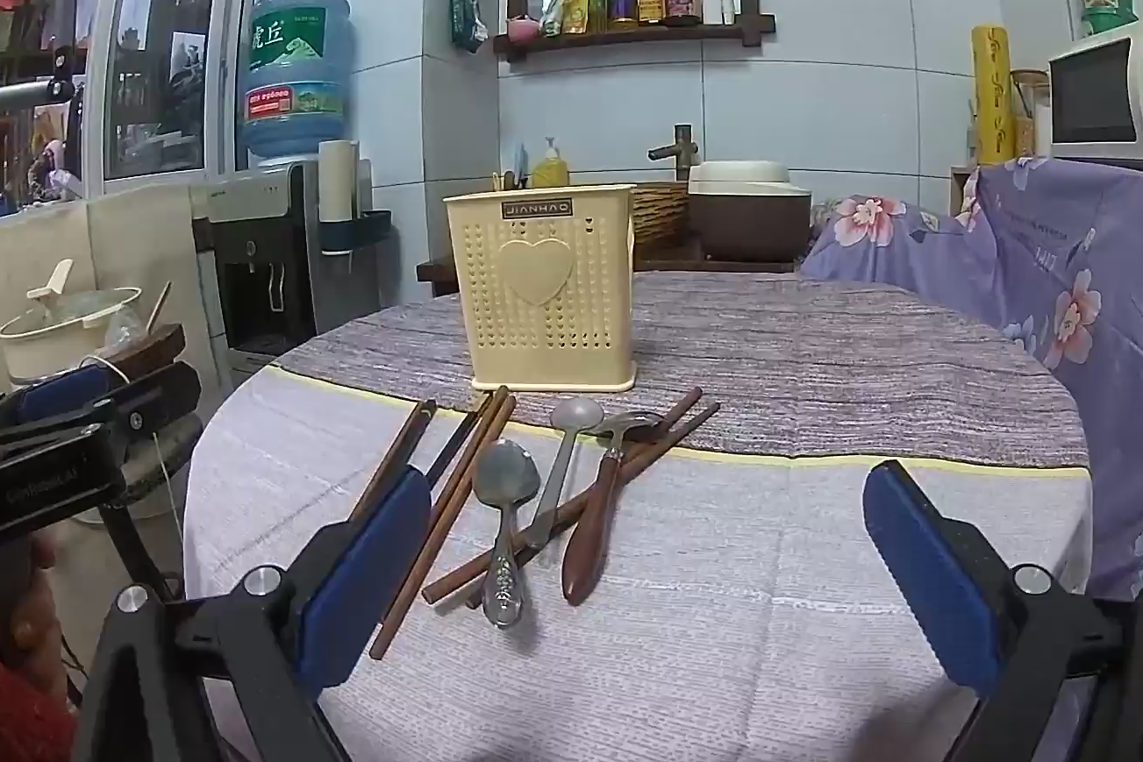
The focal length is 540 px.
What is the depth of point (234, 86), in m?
0.993
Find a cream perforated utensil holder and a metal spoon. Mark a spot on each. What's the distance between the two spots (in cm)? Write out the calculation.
Cream perforated utensil holder: at (544, 263), depth ≈ 39.0 cm
Metal spoon: at (504, 473), depth ≈ 28.1 cm
Difference across the image ≈ 12.4 cm
Depth difference = 39.0 − 28.1 = 10.9 cm
Straight-line distance = √(difference across the image² + depth difference²) = √(12.4² + 10.9²) = 16.5 cm
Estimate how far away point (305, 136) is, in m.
0.979
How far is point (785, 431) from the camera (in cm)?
33.6
